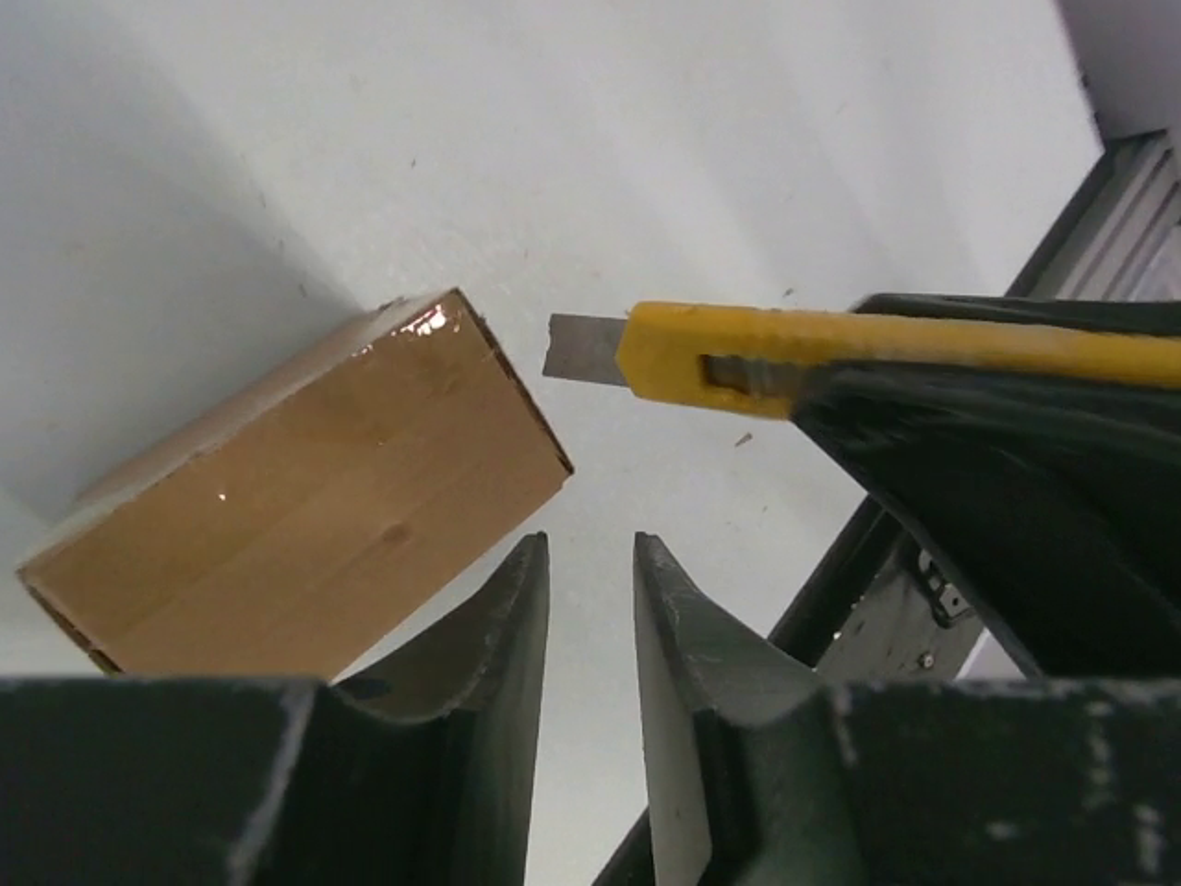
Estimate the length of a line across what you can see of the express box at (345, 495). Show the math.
Real size: about 11.1 cm
Endpoints: (90, 656), (523, 385)
Apparent size = sqrt((523 - 90)^2 + (656 - 385)^2) = 511 px
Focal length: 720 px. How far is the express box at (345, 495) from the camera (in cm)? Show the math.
Distance from the camera = focal length * real size / apparent size = 720 * 11.1 / 511 = 15.6 cm
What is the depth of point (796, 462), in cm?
38.6
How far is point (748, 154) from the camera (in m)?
0.345
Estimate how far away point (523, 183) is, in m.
0.288
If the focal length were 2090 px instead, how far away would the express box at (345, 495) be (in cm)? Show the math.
Distance from the camera = focal length * real size / apparent size = 2090 * 11.1 / 511 = 45.4 cm
